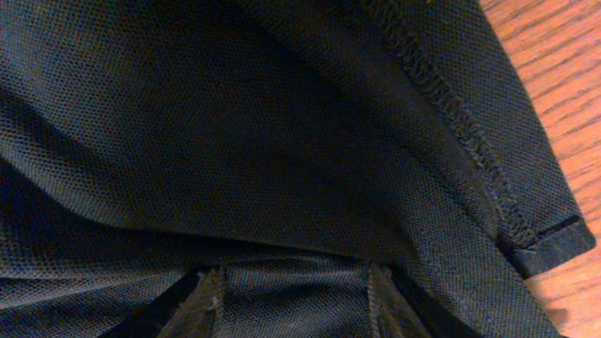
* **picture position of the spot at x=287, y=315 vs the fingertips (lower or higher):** Lower.
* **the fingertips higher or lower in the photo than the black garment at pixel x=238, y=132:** Lower.
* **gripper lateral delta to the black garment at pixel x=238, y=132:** Left 1.5cm.
